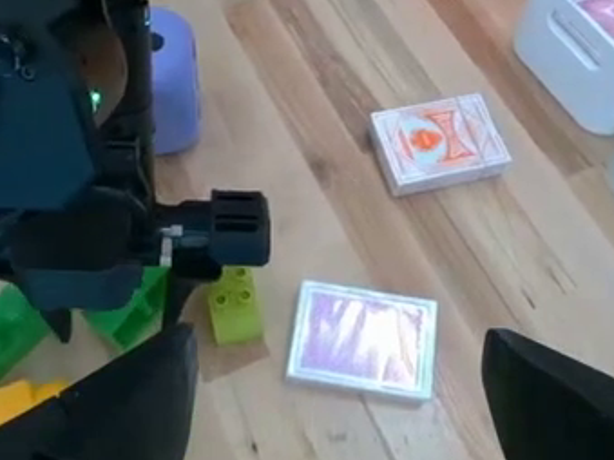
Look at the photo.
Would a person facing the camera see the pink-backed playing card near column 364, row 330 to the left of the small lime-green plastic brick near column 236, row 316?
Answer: Yes.
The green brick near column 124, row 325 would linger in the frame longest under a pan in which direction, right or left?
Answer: Left.
